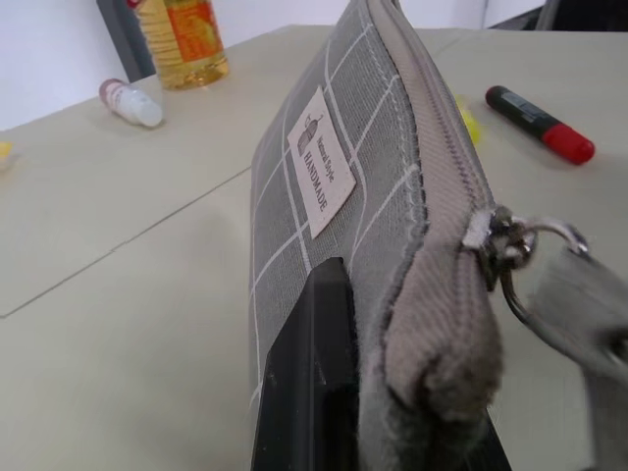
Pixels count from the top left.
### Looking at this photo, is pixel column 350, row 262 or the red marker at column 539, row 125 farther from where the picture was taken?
the red marker at column 539, row 125

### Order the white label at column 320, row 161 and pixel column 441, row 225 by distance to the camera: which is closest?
pixel column 441, row 225

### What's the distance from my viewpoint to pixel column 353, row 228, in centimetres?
10.5 centimetres

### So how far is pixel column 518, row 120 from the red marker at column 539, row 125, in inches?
0.8 inches

